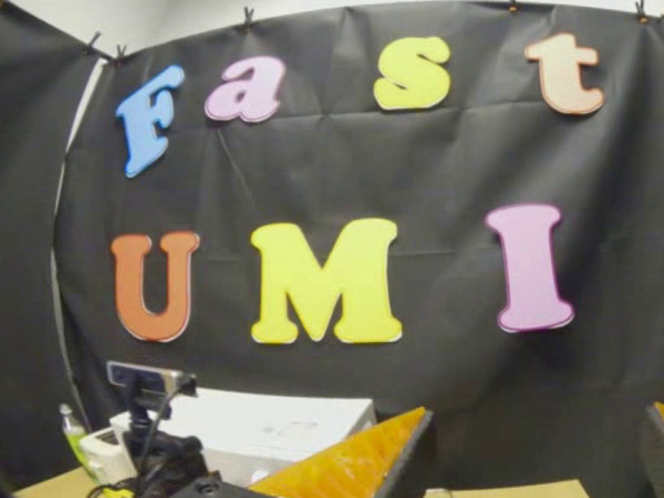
the point at 403,102 depth from viewpoint: 956 millimetres
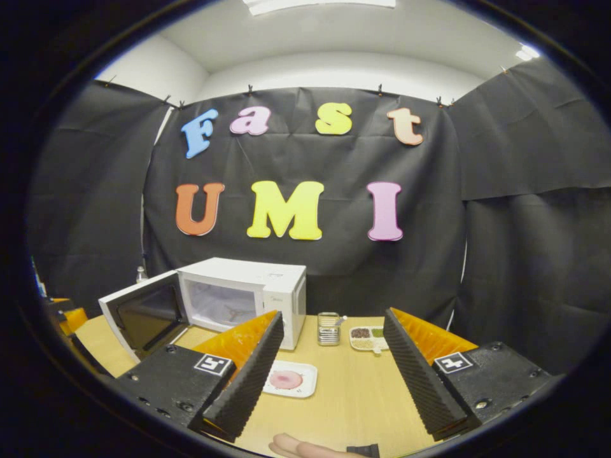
the point at 427,289 depth from viewpoint: 856 millimetres
